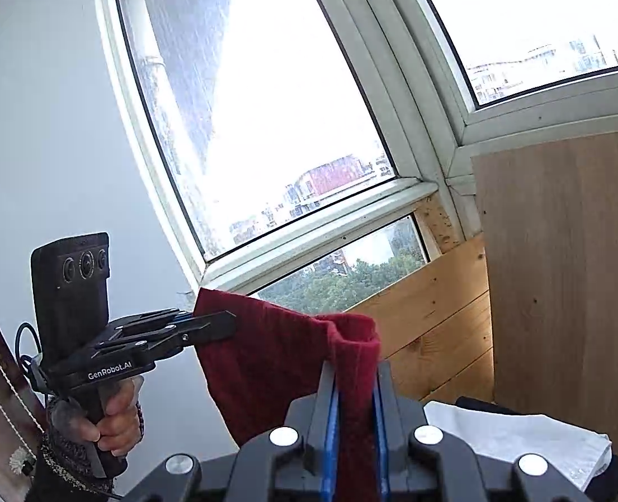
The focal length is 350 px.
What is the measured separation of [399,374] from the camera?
1.521 feet

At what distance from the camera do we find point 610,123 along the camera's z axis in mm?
249

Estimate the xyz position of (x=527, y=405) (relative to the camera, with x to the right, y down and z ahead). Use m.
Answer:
(0.346, 0.246, 0.430)

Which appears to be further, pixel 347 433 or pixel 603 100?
pixel 603 100

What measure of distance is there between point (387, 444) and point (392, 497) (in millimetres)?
15

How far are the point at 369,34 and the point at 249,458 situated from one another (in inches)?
24.58

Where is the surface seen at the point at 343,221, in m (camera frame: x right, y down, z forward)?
(0.049, -0.043, 0.488)

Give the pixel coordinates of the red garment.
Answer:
(271, 365)

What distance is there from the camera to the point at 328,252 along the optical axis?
0.505 metres

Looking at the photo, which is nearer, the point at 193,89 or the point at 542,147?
the point at 542,147

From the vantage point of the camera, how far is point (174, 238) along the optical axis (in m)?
0.414

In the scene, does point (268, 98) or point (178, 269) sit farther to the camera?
point (268, 98)

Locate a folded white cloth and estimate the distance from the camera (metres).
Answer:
(517, 438), 0.247 metres

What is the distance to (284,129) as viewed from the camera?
0.526 metres

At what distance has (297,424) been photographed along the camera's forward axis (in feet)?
0.274

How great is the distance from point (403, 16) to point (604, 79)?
1.147ft

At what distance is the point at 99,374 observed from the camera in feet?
0.549

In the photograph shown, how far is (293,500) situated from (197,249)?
40.9 centimetres

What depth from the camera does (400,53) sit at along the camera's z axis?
1.651ft
